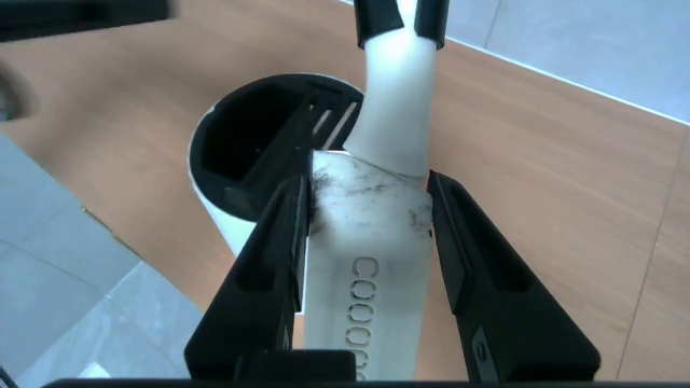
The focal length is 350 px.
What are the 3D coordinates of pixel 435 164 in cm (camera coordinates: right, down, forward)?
(11.8, -3.7, 45.6)

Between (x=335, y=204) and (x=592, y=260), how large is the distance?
379 millimetres

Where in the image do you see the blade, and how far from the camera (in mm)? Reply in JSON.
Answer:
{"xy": [371, 248], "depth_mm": 120}

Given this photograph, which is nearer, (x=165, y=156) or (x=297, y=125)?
(x=297, y=125)

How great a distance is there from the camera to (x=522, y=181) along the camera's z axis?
44.1 centimetres

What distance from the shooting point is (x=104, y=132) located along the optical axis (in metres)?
0.519

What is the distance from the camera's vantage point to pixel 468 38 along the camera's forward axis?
0.564 meters

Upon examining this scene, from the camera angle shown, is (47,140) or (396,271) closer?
(396,271)

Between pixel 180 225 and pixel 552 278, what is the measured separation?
0.418 m

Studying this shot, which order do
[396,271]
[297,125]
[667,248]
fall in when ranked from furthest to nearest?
[667,248] > [297,125] > [396,271]

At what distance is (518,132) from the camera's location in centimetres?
48.9

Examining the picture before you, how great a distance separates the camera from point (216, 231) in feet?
1.349

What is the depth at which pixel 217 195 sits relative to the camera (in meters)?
0.227

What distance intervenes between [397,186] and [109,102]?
60.5 centimetres

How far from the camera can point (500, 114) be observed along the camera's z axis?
50.8 centimetres

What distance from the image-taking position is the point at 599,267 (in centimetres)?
37.2

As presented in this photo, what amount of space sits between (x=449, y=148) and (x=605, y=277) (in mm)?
227

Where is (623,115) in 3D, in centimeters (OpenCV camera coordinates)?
(40.4, -11.1, 50.2)

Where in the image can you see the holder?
[248,140]
